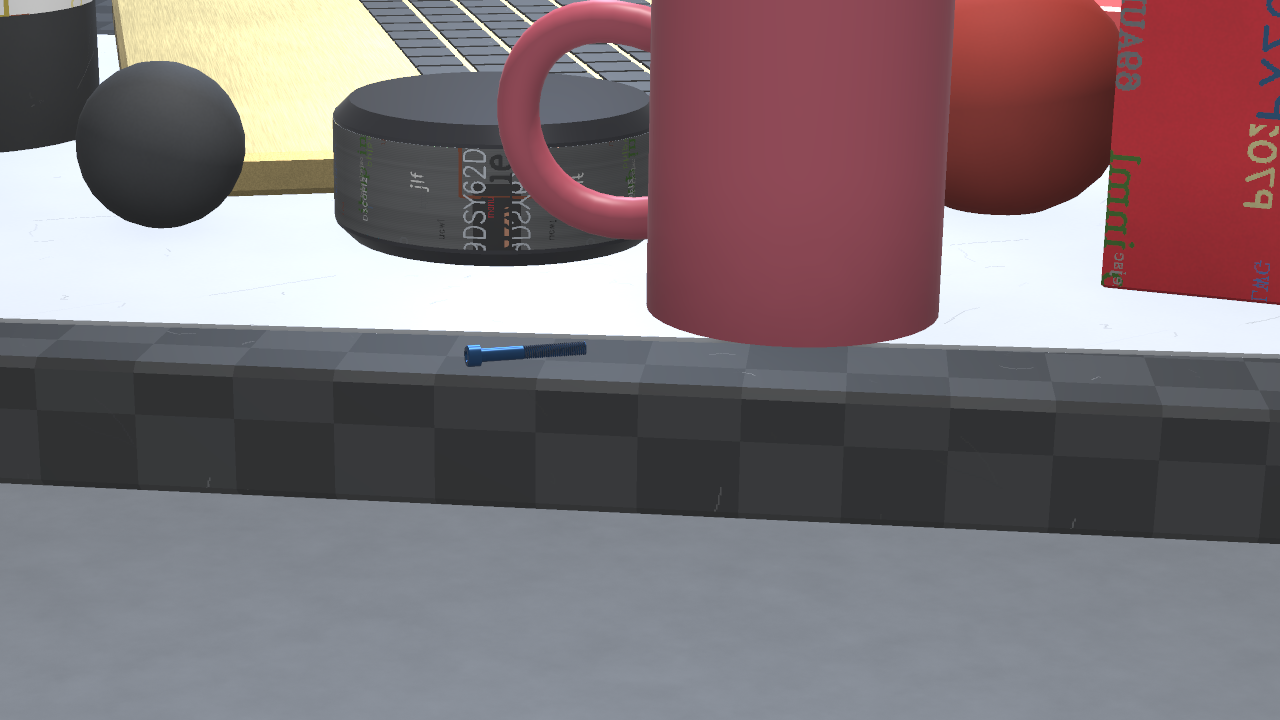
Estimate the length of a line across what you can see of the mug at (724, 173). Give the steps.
Real span: about 10.0 cm
Edges: (514, 173), (945, 173)
Span in pixels = 945 - 514 = 431 px
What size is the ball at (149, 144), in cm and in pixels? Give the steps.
Real span: about 4.2 cm
Edges: (76, 144), (244, 144)
Span in pixels = 244 - 76 = 168 px
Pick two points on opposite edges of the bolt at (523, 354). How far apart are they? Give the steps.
Real span: about 2.7 cm
Edges: (464, 356), (586, 352)
Span in pixels = sqrt((586 - 464)^2 + (356 - 352)^2) = 122 px
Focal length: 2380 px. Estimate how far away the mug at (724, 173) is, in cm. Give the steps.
Distance from the camera = focal length * real span / span in pixels = 2380 * 10.0 / 431 = 55.2 cm
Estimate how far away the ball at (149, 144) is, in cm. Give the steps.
Distance from the camera = focal length * real span / span in pixels = 2380 * 4.2 / 168 = 59.5 cm
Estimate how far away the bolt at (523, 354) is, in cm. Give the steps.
Distance from the camera = focal length * real span / span in pixels = 2380 * 2.7 / 122 = 52.7 cm
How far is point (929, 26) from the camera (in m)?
0.51
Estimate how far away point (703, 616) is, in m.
2.17
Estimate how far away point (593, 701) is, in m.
1.99
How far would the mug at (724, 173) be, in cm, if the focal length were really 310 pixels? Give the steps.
Distance from the camera = focal length * real span / span in pixels = 310 * 10.0 / 431 = 7.2 cm
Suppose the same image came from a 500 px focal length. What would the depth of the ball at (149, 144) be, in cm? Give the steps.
Distance from the camera = focal length * real span / span in pixels = 500 * 4.2 / 168 = 12.5 cm
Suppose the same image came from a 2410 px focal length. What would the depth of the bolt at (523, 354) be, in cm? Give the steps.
Distance from the camera = focal length * real span / span in pixels = 2410 * 2.7 / 122 = 53.3 cm
